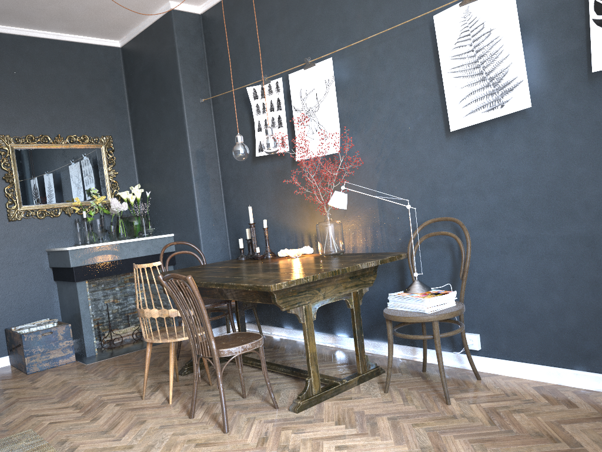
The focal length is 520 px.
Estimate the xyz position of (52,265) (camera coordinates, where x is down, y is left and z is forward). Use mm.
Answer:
(283, 2293, 4801)

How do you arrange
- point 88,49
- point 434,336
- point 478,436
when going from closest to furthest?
point 478,436 → point 434,336 → point 88,49

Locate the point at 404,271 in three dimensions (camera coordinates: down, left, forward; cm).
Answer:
(24, -68, 342)

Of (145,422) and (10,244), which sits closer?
(145,422)

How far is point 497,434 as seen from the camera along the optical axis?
2.25 m

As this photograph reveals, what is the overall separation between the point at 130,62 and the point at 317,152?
269 cm

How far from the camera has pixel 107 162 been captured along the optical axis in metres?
5.26

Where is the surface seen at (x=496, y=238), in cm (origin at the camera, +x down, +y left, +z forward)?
(2, -109, 292)

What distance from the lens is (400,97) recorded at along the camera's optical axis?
3.28 m

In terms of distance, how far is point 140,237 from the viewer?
17.0 ft

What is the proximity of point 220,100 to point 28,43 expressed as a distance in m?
1.88

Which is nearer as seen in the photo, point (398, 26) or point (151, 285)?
point (398, 26)

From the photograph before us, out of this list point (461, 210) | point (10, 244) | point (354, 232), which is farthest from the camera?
point (10, 244)

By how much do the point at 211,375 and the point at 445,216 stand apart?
189cm

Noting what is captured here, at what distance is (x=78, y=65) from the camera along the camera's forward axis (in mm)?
5127

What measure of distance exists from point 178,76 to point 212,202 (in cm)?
116

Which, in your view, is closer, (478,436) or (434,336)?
(478,436)

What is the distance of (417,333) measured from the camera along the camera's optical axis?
134 inches

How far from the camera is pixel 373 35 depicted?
3.38 metres

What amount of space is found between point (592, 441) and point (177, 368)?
246 cm

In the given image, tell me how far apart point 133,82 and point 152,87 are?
0.42 meters

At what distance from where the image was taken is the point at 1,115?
4658 millimetres

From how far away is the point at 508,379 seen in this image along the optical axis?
2.87 meters
